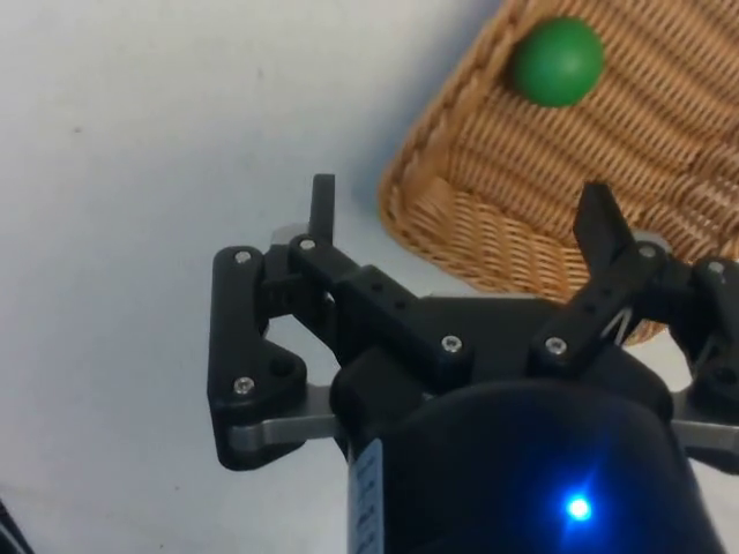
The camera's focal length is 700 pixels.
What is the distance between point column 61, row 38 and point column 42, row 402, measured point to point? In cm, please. 28.9 cm
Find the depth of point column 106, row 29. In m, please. 0.379 m
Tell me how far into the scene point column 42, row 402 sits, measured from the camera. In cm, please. 54.5 cm
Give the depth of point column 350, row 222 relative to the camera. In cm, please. 44.9 cm
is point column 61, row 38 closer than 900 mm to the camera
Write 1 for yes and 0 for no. 1
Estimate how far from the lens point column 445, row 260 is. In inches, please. 15.4 in
